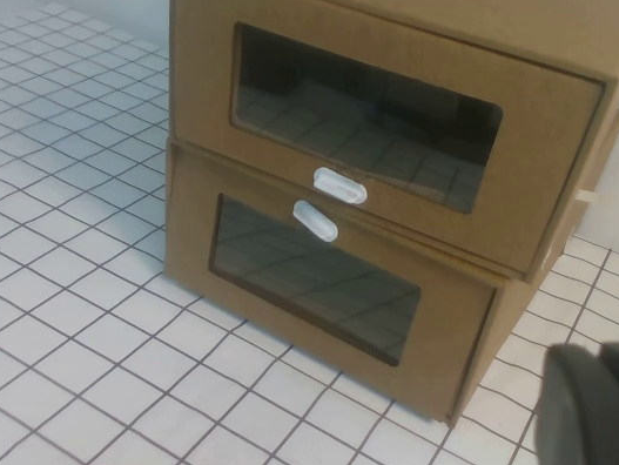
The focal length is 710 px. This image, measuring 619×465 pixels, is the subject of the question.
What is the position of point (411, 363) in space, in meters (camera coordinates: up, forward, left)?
(-0.097, 0.519, -0.075)

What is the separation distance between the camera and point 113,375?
54.0cm

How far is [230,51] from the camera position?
1.578 feet

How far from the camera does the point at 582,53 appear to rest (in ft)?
1.27

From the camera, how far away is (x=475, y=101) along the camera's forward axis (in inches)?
16.30

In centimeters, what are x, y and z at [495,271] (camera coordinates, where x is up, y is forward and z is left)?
(-2.5, 45.4, -11.9)

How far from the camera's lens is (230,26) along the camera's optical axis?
1.551ft

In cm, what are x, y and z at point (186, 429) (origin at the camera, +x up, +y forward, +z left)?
(-14.0, 50.3, 8.8)

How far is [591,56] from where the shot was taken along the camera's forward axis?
0.39 metres

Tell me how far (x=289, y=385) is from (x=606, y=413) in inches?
18.93

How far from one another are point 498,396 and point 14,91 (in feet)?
2.35

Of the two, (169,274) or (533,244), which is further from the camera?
(169,274)

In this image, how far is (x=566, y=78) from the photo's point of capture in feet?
1.25

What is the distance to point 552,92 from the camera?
1.268 feet

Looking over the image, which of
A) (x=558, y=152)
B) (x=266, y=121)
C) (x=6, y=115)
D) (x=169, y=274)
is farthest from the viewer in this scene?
(x=6, y=115)

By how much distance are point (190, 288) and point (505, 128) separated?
0.32m

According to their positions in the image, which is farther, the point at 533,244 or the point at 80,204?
the point at 80,204

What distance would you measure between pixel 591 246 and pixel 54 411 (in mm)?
546

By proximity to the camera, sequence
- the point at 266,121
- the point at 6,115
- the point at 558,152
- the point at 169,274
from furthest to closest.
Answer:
1. the point at 6,115
2. the point at 169,274
3. the point at 266,121
4. the point at 558,152

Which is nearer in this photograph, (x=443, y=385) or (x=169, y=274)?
(x=443, y=385)

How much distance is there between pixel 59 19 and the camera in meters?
1.16

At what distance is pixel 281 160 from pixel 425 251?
0.12m

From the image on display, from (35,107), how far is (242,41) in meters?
0.51
